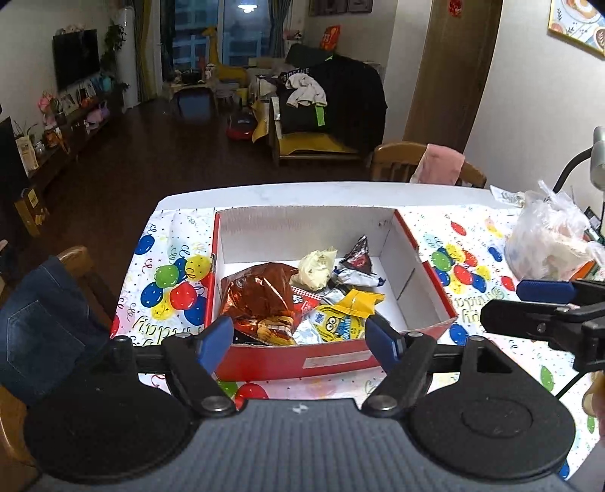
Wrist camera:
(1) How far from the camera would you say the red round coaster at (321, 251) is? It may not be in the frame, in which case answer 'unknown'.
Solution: unknown
(2) how far apart the point at (260, 38) and the copper foil bag at (261, 295)
It may not be in the frame, in which case answer 'unknown'.
Solution: approx 483.0 cm
(3) Where in the image do you see the red box, and how far from the camera (in cm)? It may not be in the frame, in which case answer 'unknown'.
Solution: (332, 358), 29.3 cm
(4) What is the distance between the camera and the yellow minion packet? It may not be in the frame, in which case answer 'unknown'.
Solution: It's 37.2 cm away.
